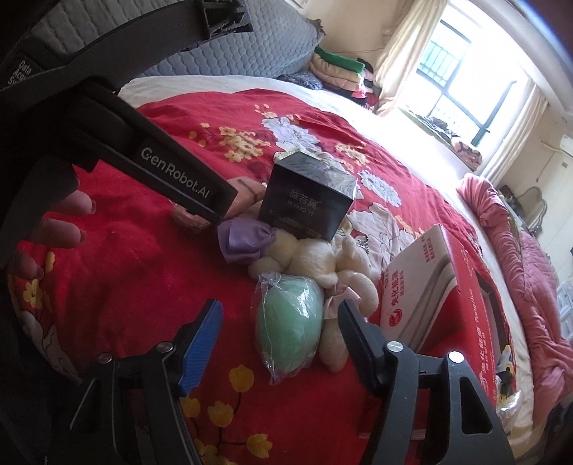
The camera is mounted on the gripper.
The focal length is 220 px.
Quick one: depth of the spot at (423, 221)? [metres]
0.381 metres
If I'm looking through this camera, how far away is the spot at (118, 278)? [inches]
4.8 inches
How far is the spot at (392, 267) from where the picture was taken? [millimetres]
208 millimetres
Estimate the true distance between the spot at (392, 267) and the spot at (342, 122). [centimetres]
51.6 centimetres
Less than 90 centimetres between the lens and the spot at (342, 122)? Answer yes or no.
yes
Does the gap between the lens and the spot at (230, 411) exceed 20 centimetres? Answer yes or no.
no
